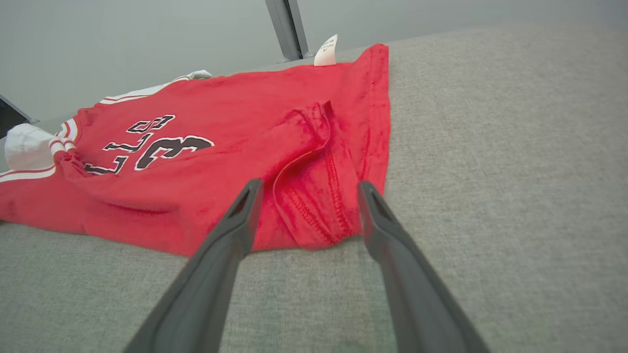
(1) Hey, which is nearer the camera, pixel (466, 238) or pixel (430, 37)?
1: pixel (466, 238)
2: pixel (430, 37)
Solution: 1
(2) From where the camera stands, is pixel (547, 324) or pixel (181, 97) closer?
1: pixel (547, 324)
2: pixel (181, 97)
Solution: 1
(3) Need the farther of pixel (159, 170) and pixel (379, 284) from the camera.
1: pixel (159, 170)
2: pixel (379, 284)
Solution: 1
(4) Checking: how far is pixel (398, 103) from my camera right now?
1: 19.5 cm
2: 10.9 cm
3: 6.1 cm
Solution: 1
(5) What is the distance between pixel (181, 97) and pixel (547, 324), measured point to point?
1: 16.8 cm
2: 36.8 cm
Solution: 2
